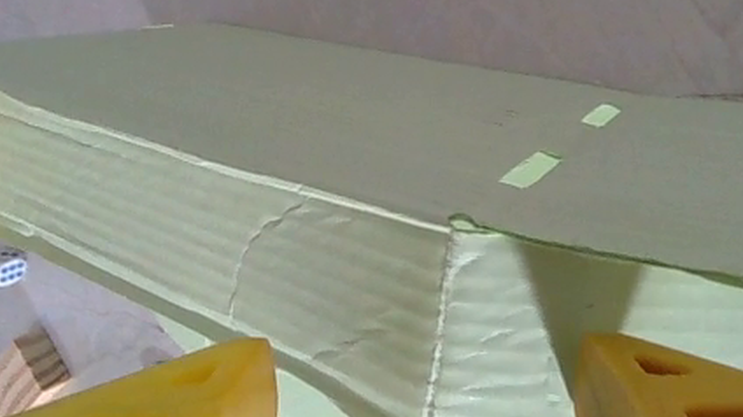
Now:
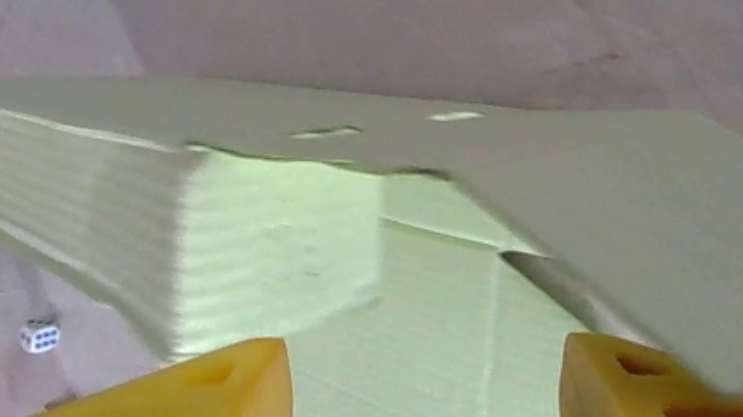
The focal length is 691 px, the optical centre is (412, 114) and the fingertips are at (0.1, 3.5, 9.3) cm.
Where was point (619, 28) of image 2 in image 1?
out of view
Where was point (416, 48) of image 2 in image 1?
[504, 40]
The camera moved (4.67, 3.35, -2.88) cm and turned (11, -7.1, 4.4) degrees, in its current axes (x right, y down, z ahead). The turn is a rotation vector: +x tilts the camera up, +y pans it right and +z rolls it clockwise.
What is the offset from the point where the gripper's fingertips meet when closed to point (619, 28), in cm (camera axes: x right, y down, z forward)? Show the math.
Same point in image 1: out of view, so can't triangulate
Depth by eye ≈ 17.6 cm
Right of the camera = (x − centre x) × depth / focal length = (619 − 412) × 17.6 / 691 = 5.3 cm
Down from the camera = (y − centre y) × depth / focal length = (28 − 114) × 17.6 / 691 = -2.2 cm
From the fingertips = (right, down, depth) − fingertips = (5.3, -2.2, 17.6) − (0.1, 3.5, 9.3) = (5.2, -5.7, 8.3) cm
If I closed now, would that point be between the fingertips? no
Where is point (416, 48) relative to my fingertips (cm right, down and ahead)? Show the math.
Same point in image 1: (504, 40)
Lens distortion: small
Corrected for the turn = (504, 40) rotated by (-11, 7.1, -4.4) degrees = (592, 163)
Shift in x = 592 − 416 = 176 px
Pixels from centre = 592 − 412 = 180 px
Depth = (focal length × move right − pixels from centre × move ahead) / shift = (691 × 4.67 − 180 × (-2.88)) / 176 = (3226.97 − (-518.4)) / 176 = 3745.37 / 176 = 21.3 cm
Right of the camera = (x − centre x) × depth / focal length = (416 − 412) × 21.3 / 691 = 0.1 cm
Down from the camera = (y − centre y) × depth / focal length = (48 − 114) × 21.3 / 691 = -2.0 cm
From the fingertips = (right, down, depth) − fingertips = (0.1, -2.0, 21.3) − (0.1, 3.5, 9.3) = (0.0, -5.5, 12.0) cm
If I closed now, would that point be between the fingertips? no
